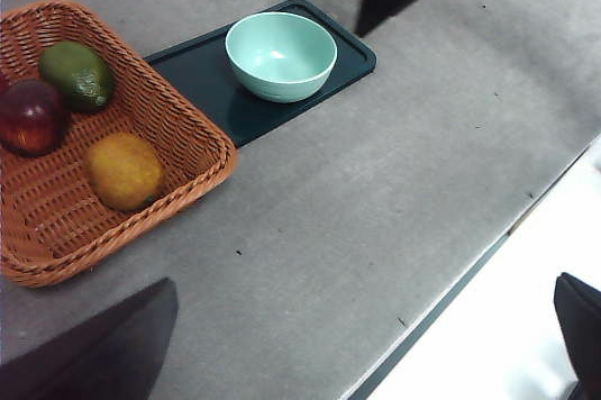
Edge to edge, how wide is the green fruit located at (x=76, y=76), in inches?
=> 2.0 inches
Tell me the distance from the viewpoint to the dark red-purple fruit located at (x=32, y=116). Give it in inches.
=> 17.3 inches
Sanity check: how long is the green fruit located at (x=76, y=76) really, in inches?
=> 2.9 inches
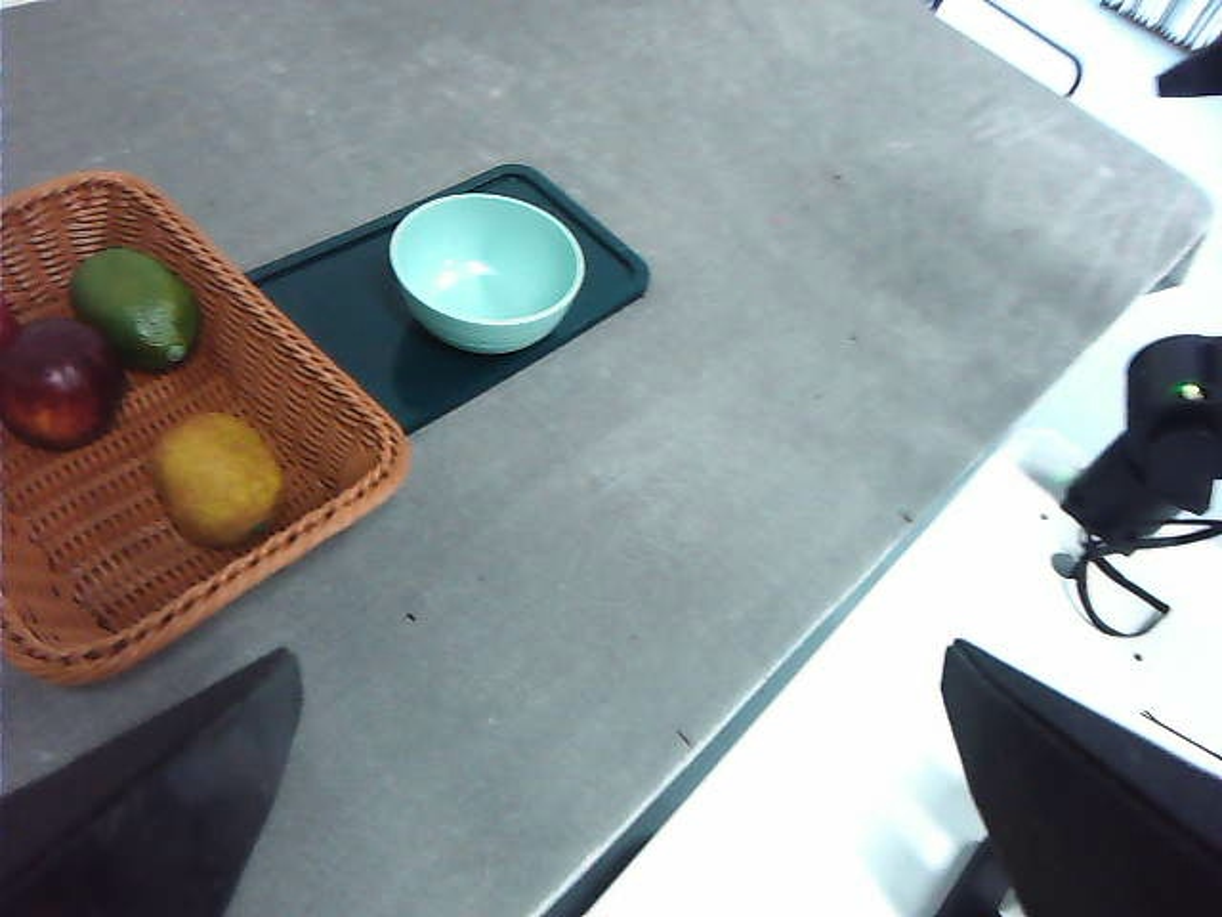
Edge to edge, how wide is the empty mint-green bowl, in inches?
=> 4.9 inches
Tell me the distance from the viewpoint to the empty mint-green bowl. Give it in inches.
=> 24.0 inches
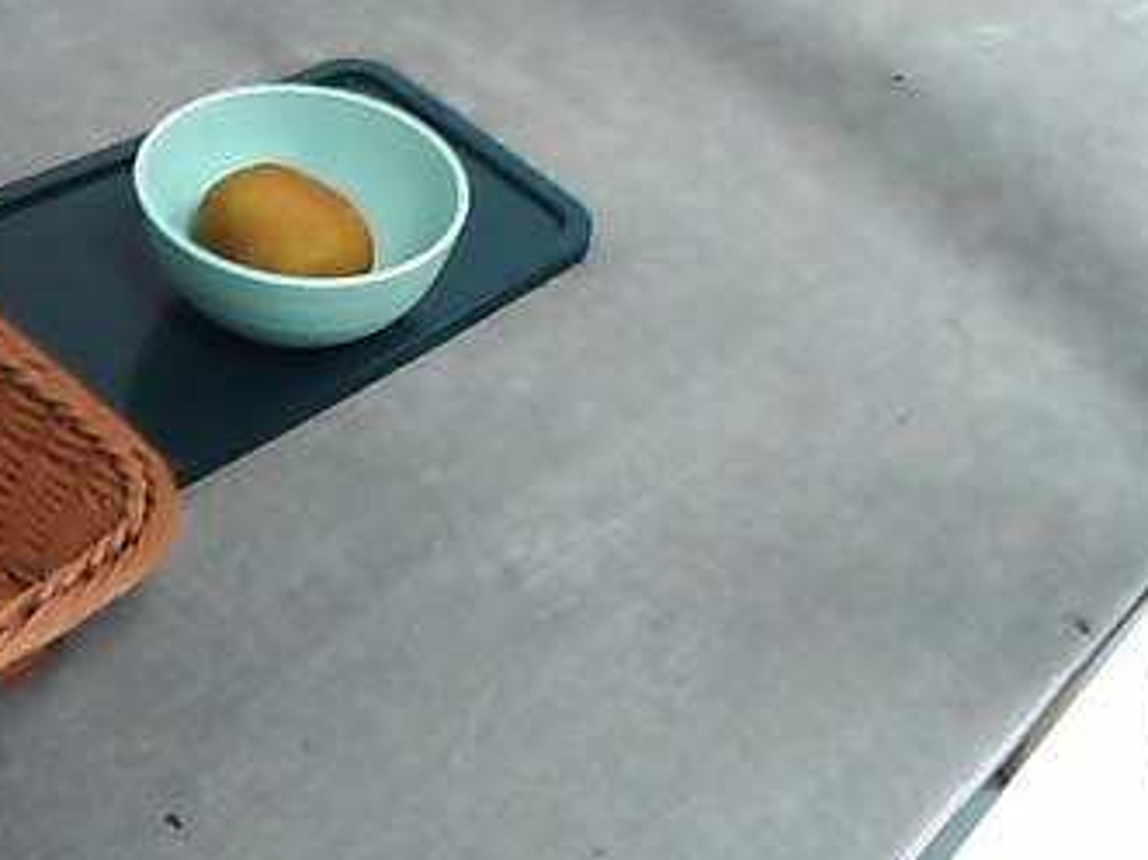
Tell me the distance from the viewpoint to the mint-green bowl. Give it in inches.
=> 22.0 inches
